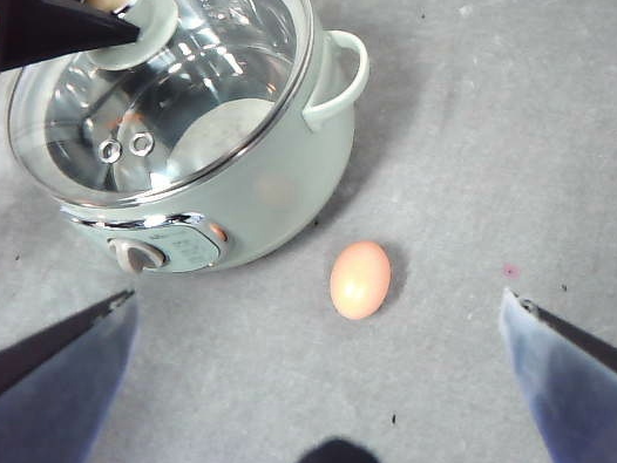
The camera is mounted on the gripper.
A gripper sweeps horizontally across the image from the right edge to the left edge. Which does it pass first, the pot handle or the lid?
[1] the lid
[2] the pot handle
2
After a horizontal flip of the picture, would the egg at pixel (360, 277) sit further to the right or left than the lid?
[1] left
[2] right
1
